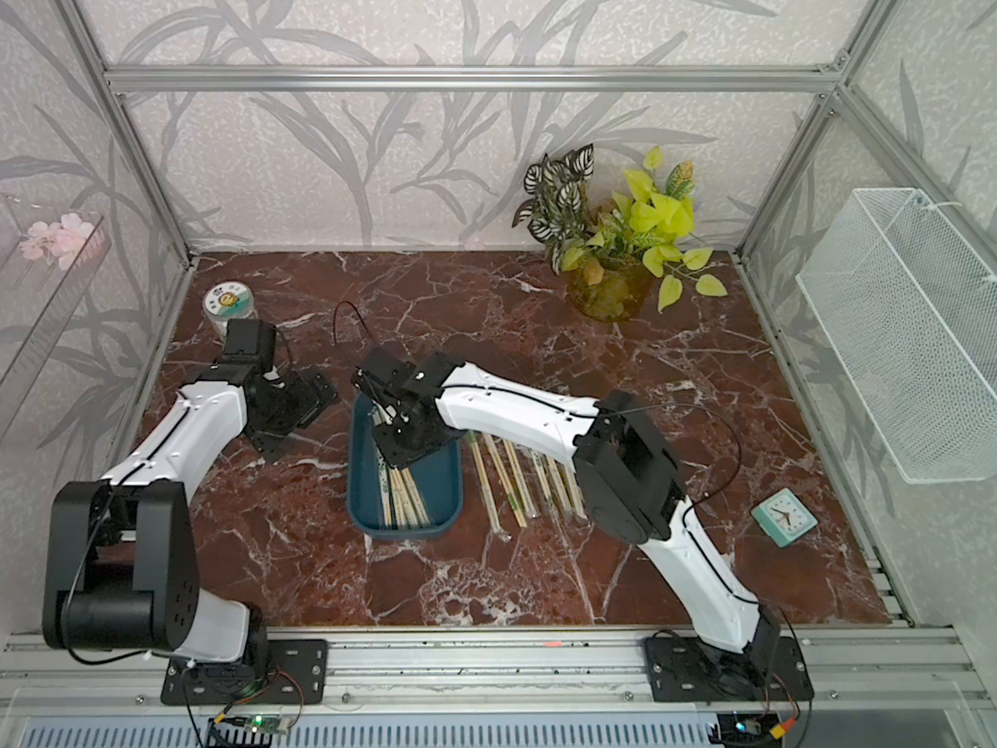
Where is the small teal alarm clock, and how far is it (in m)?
(782, 514), 0.860 m
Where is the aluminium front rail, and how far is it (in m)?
(856, 672), 0.764 m
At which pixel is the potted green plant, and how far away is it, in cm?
(606, 251), 98.1 cm
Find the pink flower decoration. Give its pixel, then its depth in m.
(70, 239), 0.772 m
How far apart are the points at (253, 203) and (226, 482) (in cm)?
54.7
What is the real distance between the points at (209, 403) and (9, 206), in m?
0.440
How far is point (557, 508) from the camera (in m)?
0.884
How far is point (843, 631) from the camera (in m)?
0.792
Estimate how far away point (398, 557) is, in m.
0.846
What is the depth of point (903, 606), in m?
0.841
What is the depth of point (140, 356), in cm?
111.3
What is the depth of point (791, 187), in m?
1.106
